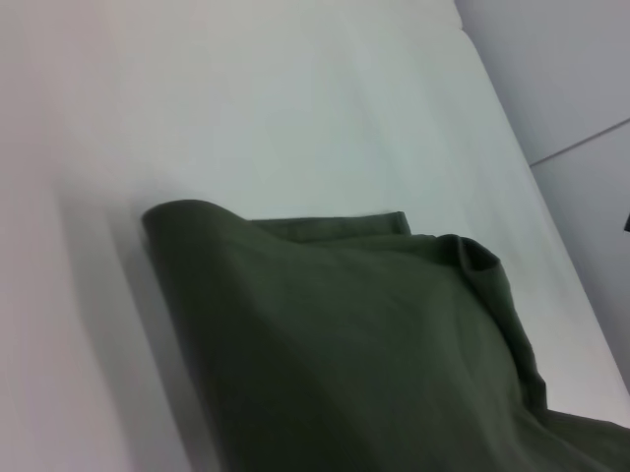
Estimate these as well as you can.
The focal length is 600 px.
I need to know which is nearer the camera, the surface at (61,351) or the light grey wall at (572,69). surface at (61,351)
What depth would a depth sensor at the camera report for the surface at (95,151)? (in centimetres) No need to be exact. 25
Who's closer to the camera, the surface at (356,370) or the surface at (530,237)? surface at (356,370)
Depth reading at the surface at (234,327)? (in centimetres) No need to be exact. 23
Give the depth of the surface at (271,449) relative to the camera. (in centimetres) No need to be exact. 22
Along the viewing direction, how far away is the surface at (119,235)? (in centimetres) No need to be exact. 24
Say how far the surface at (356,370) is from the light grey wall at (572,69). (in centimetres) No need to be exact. 68
